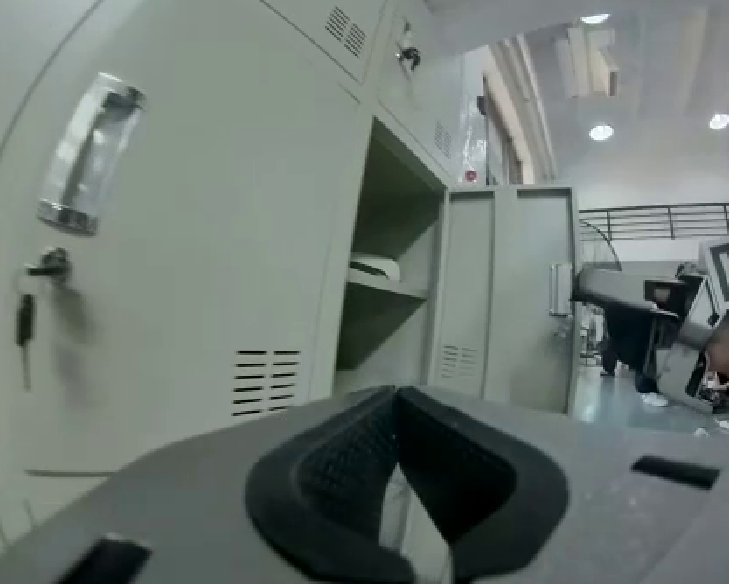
| further back: the point at (544, 159) or the point at (481, 469) | the point at (544, 159) |
| further back: the point at (548, 48) or the point at (303, 30) | the point at (548, 48) |
| further back: the point at (420, 341) or the point at (546, 139) | the point at (546, 139) |
| the point at (348, 179) depth | 30.4 cm |
